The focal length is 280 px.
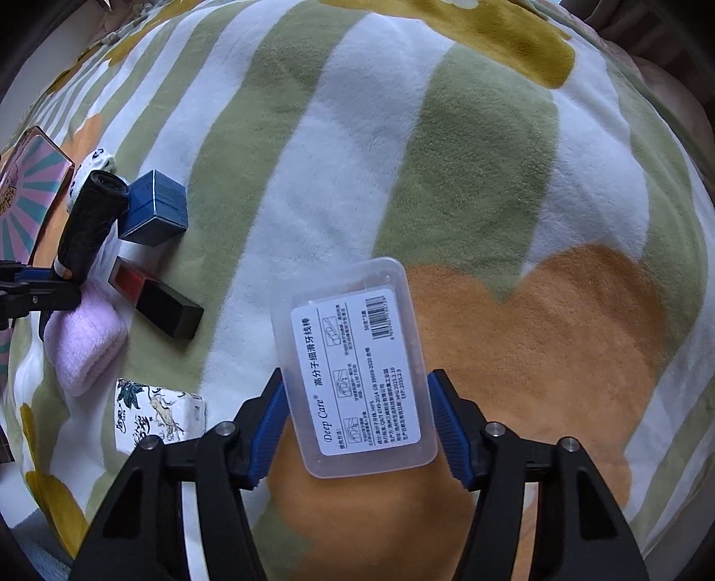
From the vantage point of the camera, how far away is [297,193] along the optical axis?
0.405 ft

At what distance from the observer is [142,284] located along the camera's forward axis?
0.399 feet

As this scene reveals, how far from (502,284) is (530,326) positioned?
0.92 inches

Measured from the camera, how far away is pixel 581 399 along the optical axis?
0.10 meters

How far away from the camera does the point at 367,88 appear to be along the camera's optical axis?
0.11 metres

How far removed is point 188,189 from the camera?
136 millimetres

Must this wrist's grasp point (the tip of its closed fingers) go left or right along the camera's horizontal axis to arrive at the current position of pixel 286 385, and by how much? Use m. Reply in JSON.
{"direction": "left", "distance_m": 0.028}

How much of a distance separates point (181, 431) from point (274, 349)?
0.07 m

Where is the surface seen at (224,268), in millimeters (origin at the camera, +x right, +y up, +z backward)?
(-71, 19, -131)

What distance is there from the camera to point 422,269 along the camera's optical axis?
11.5 cm

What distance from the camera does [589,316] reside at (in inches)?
3.68

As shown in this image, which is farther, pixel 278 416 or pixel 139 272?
pixel 139 272

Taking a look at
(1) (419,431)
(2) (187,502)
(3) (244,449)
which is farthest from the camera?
(2) (187,502)

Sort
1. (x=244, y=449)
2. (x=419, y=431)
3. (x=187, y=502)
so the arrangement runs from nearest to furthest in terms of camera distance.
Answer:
(x=244, y=449) → (x=419, y=431) → (x=187, y=502)

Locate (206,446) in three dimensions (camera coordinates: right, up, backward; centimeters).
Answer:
(-4.4, -4.2, -6.3)

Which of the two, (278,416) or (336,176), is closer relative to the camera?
(278,416)

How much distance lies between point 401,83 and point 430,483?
7.80 inches

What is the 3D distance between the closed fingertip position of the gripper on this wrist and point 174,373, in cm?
10.9

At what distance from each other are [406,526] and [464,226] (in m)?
0.15

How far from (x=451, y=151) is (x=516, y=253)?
2.13 inches

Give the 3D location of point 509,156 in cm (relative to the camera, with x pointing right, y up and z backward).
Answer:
(6.8, 6.6, -9.5)

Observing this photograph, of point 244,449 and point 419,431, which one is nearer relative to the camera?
point 244,449

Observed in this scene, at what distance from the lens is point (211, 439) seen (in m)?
0.07

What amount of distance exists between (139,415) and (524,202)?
8.71 inches

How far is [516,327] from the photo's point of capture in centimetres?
10.6

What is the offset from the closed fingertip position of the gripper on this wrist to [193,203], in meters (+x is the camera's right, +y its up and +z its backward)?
(-0.100, 0.097, -0.006)

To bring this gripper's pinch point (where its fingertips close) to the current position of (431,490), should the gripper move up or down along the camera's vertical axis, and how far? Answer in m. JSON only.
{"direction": "down", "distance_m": 0.053}
